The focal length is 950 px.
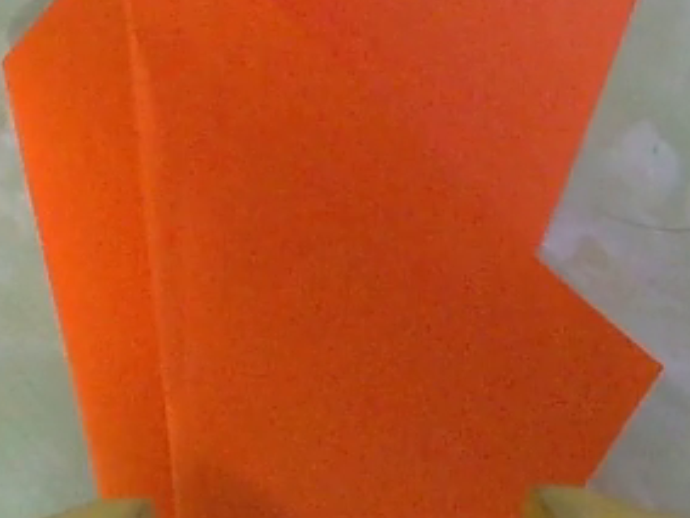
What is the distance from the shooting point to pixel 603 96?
0.187 meters

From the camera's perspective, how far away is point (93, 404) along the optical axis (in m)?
0.142

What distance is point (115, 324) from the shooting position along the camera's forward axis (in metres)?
0.143

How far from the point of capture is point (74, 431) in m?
0.145

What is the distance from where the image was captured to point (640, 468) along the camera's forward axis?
16.2cm

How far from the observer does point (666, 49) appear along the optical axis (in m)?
0.194

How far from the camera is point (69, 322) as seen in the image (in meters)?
0.147

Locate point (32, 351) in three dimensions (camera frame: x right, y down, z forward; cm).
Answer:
(-4.9, 1.4, 14.8)

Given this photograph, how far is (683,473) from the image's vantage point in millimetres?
163

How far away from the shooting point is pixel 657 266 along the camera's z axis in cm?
17.6

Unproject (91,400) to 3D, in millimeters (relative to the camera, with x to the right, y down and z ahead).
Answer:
(-38, 21, 142)

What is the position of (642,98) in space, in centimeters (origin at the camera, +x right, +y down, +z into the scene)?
(6.0, -3.2, 18.9)
